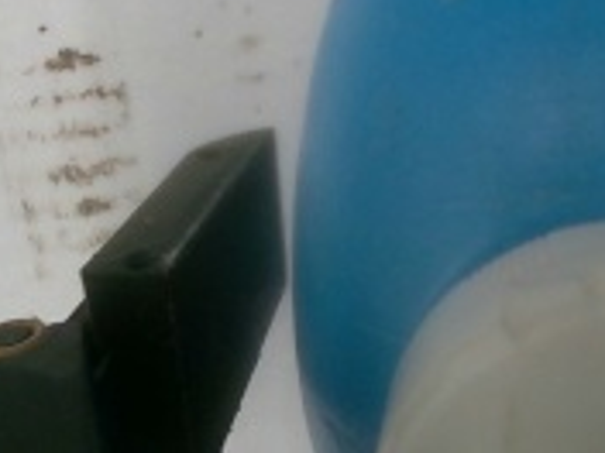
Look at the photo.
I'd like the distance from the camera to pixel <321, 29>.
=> 8.5in.
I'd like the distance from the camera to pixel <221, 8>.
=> 8.7in.
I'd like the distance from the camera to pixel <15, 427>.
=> 2.7in.
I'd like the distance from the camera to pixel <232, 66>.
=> 8.9in.
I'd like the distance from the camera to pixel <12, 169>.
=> 9.8in.
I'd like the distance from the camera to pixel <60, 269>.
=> 10.1in.
